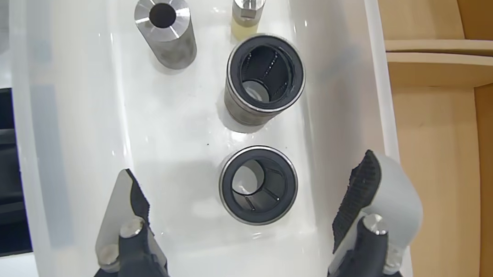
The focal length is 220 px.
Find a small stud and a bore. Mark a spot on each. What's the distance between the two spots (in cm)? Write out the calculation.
Small stud: pixel (246, 7), depth ≈ 16.4 cm
Bore: pixel (162, 15), depth ≈ 15.3 cm
Difference across the image ≈ 6.0 cm
Depth difference = 16.4 - 15.3 = 1.1 cm
Distance = sqrt(difference across the image^2 + depth difference^2) = sqrt(6.0^2 + 1.1^2) = 6.1 cm
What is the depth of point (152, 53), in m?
0.197
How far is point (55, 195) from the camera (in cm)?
18.4
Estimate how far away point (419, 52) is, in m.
0.171
